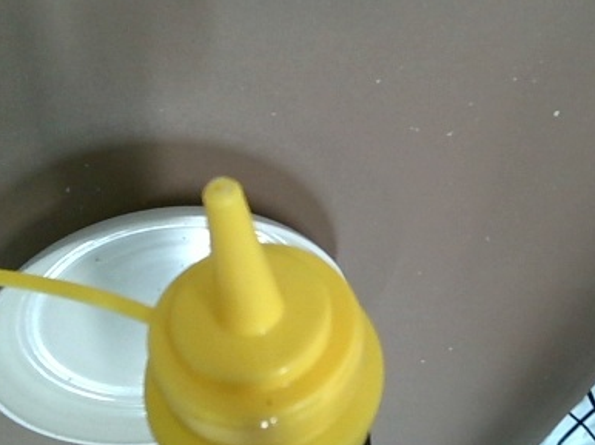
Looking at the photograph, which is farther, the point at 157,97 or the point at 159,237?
the point at 159,237

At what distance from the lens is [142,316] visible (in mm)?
295

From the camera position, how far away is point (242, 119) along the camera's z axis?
0.901 ft

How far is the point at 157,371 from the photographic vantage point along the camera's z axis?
0.104 meters

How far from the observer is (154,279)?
319 millimetres

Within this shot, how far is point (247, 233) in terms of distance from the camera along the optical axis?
0.099 meters

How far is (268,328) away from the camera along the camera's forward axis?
10.1 cm

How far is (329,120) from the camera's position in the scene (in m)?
0.288

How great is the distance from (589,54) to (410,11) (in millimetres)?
110

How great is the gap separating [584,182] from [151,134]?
269 mm

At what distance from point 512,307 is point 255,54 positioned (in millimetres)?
298

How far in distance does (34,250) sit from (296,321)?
226mm

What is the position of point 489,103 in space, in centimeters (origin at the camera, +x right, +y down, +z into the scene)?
(10.0, -6.2, 30.8)

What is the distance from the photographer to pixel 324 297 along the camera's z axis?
4.18 inches

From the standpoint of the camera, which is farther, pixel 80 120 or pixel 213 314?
pixel 80 120

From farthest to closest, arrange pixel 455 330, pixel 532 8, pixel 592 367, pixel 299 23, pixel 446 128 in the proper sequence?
pixel 592 367
pixel 455 330
pixel 446 128
pixel 532 8
pixel 299 23

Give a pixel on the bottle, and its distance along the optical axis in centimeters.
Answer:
[261, 362], 9.9 centimeters

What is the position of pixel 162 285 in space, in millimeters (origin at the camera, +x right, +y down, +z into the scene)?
(-72, 34, 324)
